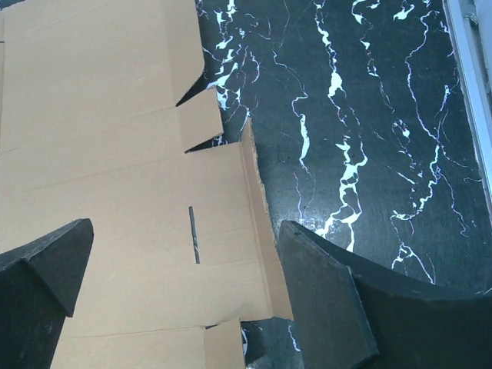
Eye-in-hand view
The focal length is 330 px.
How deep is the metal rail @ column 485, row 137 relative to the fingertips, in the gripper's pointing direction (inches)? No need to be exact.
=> around 5 inches
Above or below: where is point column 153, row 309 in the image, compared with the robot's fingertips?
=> below
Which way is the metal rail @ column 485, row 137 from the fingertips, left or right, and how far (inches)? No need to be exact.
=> right by 10 inches
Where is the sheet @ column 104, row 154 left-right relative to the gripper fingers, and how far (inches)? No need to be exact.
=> left by 4 inches
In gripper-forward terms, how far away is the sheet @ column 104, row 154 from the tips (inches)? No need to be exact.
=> around 8 inches
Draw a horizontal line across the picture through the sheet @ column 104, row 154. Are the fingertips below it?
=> yes
